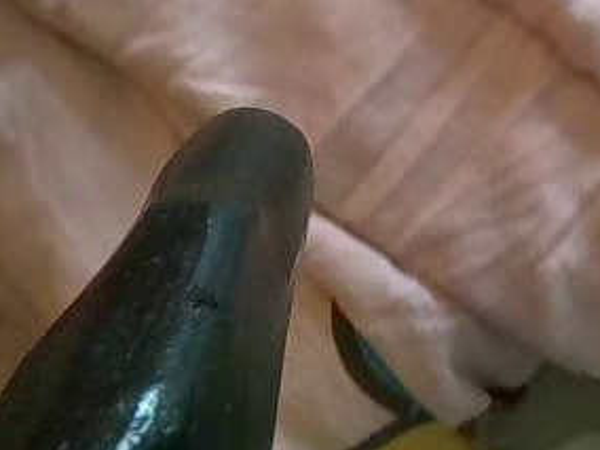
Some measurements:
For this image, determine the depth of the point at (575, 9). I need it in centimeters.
Approx. 16.5 cm.

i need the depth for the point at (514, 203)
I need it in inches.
Approx. 6.7 in.

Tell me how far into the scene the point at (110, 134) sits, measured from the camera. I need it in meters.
Approx. 0.182 m.

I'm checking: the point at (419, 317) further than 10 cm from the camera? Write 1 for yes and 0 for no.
1

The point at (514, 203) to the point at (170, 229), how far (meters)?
Approx. 0.110 m.

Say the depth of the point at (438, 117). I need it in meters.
Approx. 0.171 m.

